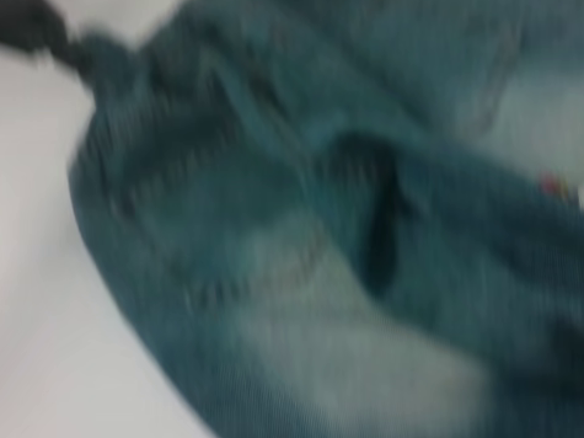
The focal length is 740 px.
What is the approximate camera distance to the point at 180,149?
0.47 m

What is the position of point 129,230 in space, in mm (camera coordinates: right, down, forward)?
(-97, 7, 448)

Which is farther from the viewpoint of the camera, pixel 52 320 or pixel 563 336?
pixel 52 320

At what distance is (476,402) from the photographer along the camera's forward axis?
28.8cm

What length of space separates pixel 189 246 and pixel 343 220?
99 mm

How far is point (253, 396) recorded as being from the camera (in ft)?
1.10

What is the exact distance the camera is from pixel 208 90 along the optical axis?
482mm

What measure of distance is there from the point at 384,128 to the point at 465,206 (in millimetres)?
64

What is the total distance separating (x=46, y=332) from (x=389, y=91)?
0.793 feet

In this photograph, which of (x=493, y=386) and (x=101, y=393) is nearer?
(x=493, y=386)

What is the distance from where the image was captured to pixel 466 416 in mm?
286

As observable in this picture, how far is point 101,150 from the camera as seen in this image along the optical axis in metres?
0.49

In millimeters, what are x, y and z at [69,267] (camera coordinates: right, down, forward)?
(-138, 30, 466)

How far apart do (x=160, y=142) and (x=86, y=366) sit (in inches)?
5.86

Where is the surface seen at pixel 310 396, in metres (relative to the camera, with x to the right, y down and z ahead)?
(0.008, 0.077, 0.323)

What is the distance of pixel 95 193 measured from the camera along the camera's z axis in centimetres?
48.0

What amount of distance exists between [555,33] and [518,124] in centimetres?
6.1

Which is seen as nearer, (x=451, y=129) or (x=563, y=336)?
(x=563, y=336)

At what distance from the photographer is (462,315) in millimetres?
306

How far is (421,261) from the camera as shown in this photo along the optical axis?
1.102 feet

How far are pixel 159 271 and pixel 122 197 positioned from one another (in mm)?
75
